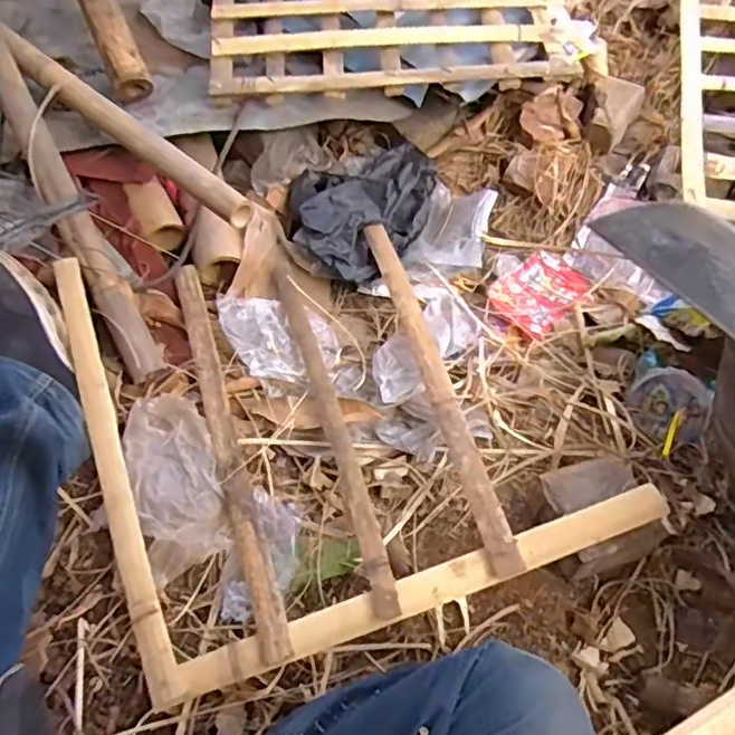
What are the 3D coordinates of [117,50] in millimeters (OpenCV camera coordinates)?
(-372, -472, 957)

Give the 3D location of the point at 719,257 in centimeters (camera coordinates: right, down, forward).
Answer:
(16.7, -5.2, 30.4)

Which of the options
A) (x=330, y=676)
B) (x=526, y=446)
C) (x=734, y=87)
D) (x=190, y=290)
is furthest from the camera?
(x=734, y=87)

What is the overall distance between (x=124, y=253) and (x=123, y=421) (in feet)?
0.922

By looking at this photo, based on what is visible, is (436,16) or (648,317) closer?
(648,317)

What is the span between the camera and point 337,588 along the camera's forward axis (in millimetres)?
666

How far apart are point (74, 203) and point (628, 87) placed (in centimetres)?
84.0

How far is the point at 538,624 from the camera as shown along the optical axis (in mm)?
650

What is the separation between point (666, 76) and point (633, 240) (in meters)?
0.951

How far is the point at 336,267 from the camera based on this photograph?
87.0cm

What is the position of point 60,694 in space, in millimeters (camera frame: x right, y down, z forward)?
(-297, 316, 621)

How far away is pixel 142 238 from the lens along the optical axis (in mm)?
907

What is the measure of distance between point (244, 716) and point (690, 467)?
0.563 meters

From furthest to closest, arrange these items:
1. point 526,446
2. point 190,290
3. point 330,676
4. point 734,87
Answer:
1. point 734,87
2. point 190,290
3. point 526,446
4. point 330,676

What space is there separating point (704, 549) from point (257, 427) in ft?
1.687

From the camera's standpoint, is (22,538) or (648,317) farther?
(648,317)

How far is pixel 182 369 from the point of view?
802mm

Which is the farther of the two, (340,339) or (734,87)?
(734,87)

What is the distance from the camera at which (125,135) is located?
87.4 centimetres

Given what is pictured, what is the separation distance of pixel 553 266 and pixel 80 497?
707 mm

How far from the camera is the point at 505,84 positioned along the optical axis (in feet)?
2.960

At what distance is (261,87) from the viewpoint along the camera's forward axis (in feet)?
2.988

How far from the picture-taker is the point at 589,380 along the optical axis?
2.682ft
